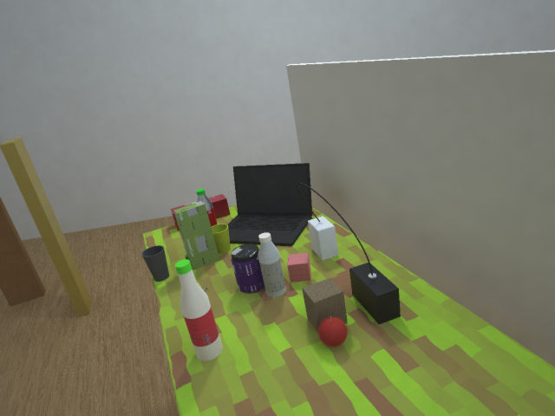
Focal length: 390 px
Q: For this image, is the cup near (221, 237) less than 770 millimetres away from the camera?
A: Nope.
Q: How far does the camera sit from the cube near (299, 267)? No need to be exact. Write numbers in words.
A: One thousand forty-seven millimetres.
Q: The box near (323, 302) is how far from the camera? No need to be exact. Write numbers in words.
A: Eight hundred thirty-eight millimetres.
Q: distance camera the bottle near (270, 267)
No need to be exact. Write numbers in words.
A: Nine hundred eighty-five millimetres.
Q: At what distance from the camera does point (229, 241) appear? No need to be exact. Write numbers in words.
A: One thousand two hundred ninety-seven millimetres.
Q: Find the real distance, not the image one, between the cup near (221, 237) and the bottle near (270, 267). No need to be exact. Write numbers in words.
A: Three hundred twenty-eight millimetres.
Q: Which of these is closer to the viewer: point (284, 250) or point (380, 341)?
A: Point (380, 341).
